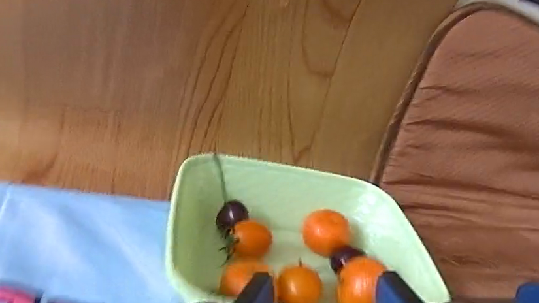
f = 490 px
Teleop here, how wide is the orange tomato at pixel 325,230 so I can set the jaws (cm)?
Answer:
To fit around the orange tomato at pixel 325,230, the fingers should spread 3.8 centimetres.
Estimate how far the orange fruit at pixel 358,280 lies from the green dish at pixel 278,194 in the physical scene. In cm, please.
Answer:
As the crow flies, the green dish at pixel 278,194 to the orange fruit at pixel 358,280 is 11.2 centimetres.
Identify the one closer to the camera: the orange fruit at pixel 358,280 or the orange tomato at pixel 325,230.
Answer:
The orange fruit at pixel 358,280 and the orange tomato at pixel 325,230 differ in depth, and the closer of them is the orange fruit.
